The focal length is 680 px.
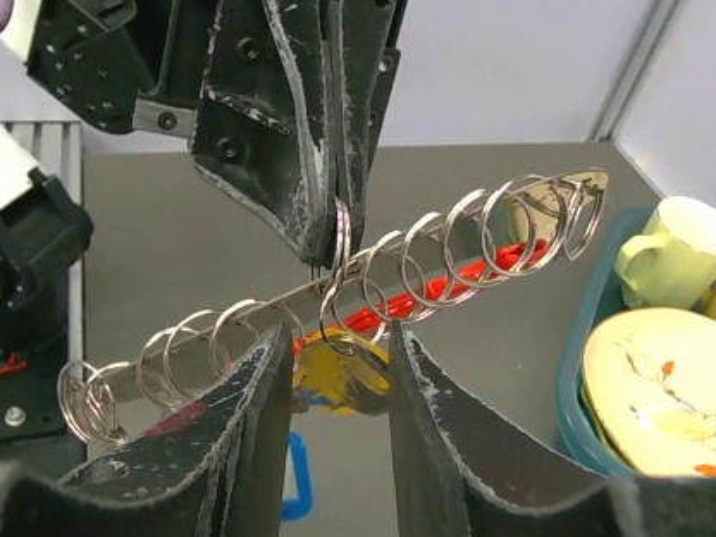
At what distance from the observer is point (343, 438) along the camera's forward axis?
54.2 cm

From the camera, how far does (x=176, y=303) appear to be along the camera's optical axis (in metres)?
0.609

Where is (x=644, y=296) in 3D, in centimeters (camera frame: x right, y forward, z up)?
(28.5, 67.0, -2.8)

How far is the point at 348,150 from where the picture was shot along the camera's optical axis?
6.17 inches

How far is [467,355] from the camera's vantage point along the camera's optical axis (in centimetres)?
62.8

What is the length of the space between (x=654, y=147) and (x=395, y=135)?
0.360m

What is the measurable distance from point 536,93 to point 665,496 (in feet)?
3.110

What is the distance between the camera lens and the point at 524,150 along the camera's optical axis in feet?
2.959

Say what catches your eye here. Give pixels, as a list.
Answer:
- thin metal keyring (343, 233)

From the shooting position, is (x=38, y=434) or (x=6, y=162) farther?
(x=38, y=434)

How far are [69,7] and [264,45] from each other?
14.1cm

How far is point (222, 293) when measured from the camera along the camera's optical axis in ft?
2.063

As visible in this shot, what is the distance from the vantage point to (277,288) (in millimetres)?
644

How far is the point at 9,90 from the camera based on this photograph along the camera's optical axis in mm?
729

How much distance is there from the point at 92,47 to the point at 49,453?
0.321 metres

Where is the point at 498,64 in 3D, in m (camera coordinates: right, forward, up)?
(0.182, 0.866, 0.264)

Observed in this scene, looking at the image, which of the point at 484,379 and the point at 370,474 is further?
the point at 484,379

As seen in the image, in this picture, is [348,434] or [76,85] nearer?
[76,85]
